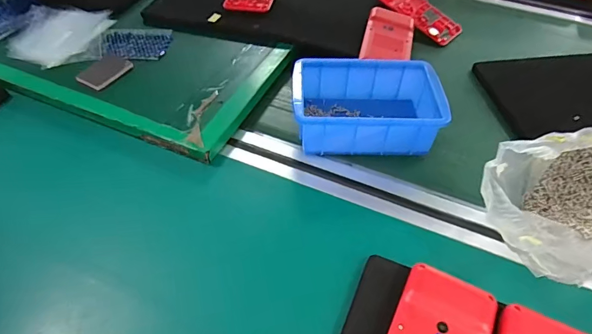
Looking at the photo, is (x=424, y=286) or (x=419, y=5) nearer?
(x=424, y=286)

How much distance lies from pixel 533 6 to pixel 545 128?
0.30m

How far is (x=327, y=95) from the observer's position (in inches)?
17.60

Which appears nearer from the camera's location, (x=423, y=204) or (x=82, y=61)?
(x=423, y=204)

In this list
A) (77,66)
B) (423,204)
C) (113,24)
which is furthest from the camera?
(113,24)

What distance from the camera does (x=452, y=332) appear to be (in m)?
0.26

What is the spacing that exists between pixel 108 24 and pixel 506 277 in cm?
53.7

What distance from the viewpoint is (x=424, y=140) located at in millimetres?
380

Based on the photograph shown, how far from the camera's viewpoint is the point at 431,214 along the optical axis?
36.1 cm

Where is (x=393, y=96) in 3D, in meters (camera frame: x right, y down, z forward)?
(0.114, -0.082, 0.450)

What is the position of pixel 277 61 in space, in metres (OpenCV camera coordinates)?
(-0.022, -0.126, 0.469)

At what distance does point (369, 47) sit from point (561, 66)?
24.5 cm

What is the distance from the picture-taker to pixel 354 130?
1.219 ft

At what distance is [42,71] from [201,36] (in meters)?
0.18

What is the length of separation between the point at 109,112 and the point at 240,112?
0.13 meters

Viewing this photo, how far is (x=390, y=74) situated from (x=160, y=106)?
0.818ft

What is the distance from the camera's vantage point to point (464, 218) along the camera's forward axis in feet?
1.15

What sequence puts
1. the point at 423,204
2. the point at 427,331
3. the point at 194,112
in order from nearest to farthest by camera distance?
the point at 427,331 → the point at 423,204 → the point at 194,112

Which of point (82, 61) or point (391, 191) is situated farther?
point (82, 61)

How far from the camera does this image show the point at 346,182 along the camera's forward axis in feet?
1.27

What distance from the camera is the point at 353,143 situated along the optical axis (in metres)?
0.38

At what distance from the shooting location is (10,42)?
1.600 ft

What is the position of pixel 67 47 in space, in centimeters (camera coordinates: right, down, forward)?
(-27.2, -14.4, 48.2)
